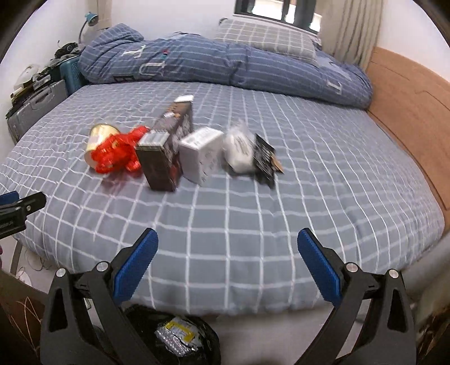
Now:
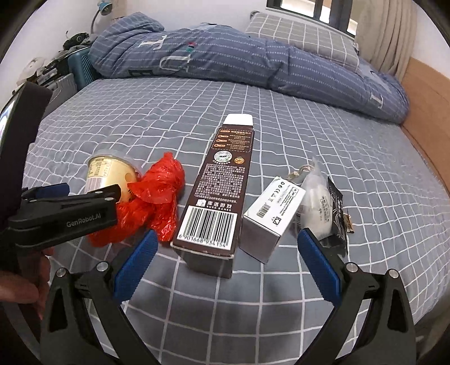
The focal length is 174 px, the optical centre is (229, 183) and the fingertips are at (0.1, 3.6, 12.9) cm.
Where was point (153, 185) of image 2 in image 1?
[131, 137]
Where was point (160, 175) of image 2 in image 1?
[137, 133]
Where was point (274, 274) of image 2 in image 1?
[205, 191]
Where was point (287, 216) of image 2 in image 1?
[205, 142]
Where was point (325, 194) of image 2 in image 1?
[243, 137]
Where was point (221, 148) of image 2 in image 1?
[169, 112]
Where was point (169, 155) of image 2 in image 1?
[143, 127]
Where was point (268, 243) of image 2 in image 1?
[194, 160]
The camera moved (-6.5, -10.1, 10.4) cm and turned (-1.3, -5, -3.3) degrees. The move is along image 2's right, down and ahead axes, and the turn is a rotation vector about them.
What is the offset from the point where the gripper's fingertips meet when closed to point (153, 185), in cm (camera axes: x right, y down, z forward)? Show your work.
In image 1: (131, 137)
Lens distortion: too large to triangulate
Depth by eye ≈ 18.0 cm
Right of the camera ≈ -8.4 cm
Down from the camera ≈ 0.3 cm
Offset = (right, down, depth) - fingertips = (-8.4, 0.3, 18.0) - (0.1, 3.6, 12.9) = (-8.5, -3.3, 5.1) cm
Would the fingertips close on that exact spot? no
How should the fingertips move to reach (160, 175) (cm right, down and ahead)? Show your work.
In image 1: (137, 133)
Lens distortion: too large to triangulate
Depth by eye ≈ 19.4 cm
Right of the camera ≈ -8.1 cm
Down from the camera ≈ -0.9 cm
Offset = (right, down, depth) - fingertips = (-8.1, -0.9, 19.4) - (0.1, 3.6, 12.9) = (-8.2, -4.5, 6.5) cm
Would the fingertips close on that exact spot? no
